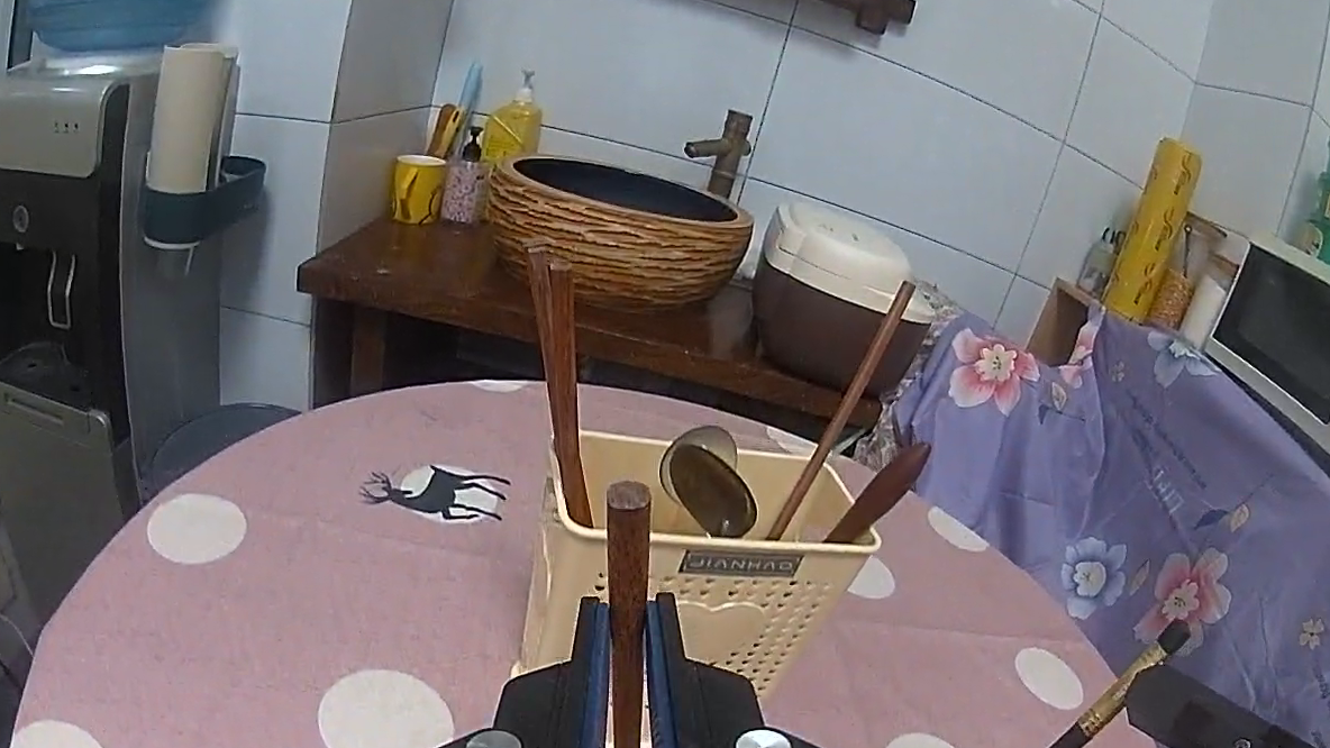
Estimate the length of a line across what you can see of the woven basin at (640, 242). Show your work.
Actual span ≈ 34.9 cm
Edge pixels: (488, 206), (736, 268)
Span in pixels = √((736 - 488)² + (268 - 206)²) = 256 px
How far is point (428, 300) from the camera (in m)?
0.84
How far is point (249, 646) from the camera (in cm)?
33.2
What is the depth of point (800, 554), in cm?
27.9
